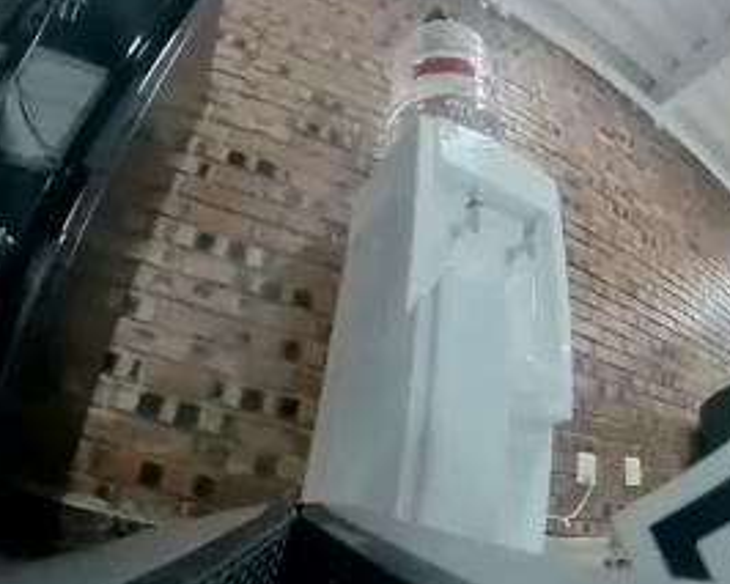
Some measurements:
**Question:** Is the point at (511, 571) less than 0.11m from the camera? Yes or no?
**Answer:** yes

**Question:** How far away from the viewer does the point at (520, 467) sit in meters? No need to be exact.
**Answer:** 0.53m

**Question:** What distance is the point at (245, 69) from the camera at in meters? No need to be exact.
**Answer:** 1.01m

